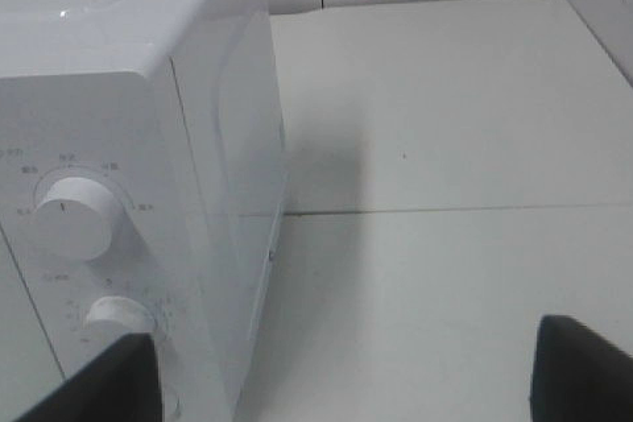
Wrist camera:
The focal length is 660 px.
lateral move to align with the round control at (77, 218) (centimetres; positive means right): -11.2
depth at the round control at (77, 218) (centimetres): 29.8
